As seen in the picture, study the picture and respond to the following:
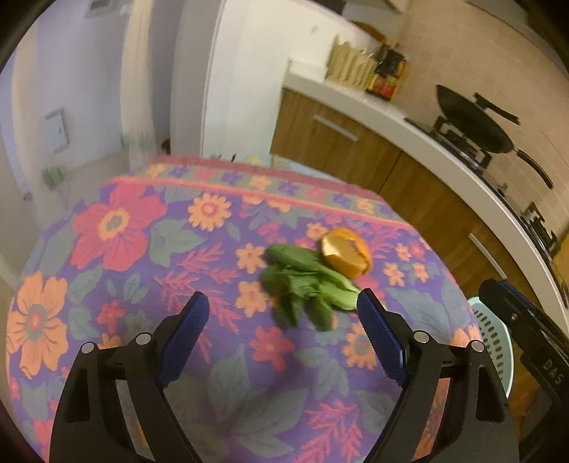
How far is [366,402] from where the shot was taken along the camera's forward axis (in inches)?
5.14

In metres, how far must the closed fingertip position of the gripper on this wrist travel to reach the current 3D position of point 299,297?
0.035

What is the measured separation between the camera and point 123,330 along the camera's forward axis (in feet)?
0.419

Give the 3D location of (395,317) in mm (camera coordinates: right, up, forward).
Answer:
(49, -36, 83)

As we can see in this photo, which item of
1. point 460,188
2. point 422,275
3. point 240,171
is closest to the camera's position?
point 422,275

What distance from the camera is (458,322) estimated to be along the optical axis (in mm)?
193

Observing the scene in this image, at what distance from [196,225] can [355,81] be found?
2.339 ft

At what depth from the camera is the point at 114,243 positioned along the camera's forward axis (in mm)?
174

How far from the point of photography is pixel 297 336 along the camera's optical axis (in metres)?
0.162

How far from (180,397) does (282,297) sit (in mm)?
115

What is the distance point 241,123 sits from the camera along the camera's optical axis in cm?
55.9

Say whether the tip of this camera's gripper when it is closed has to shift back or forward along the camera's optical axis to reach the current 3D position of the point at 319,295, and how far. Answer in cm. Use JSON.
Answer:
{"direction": "forward", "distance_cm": 3.7}

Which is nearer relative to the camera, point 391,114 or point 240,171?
point 240,171

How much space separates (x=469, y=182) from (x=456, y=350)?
39.8 centimetres

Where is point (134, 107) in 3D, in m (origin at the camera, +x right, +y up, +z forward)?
(-0.526, 0.448, 0.532)

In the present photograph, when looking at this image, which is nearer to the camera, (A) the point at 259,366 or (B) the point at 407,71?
(A) the point at 259,366

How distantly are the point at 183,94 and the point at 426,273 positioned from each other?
732 mm

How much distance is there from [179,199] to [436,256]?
0.354 metres

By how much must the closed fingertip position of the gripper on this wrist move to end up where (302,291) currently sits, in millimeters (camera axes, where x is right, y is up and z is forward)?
(14, -7, 32)

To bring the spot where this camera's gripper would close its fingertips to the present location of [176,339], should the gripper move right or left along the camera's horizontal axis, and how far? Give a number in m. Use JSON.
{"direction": "left", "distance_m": 0.044}

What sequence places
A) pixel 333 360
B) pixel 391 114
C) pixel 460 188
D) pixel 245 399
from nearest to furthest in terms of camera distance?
pixel 245 399 < pixel 333 360 < pixel 460 188 < pixel 391 114

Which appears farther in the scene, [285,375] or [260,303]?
[260,303]

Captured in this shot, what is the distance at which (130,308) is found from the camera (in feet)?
0.464

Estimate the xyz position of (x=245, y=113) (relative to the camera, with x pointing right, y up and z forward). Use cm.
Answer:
(-10.9, 34.3, 54.2)

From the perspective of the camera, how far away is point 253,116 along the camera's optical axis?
0.565 meters

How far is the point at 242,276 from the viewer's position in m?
0.188

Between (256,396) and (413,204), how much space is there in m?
0.472
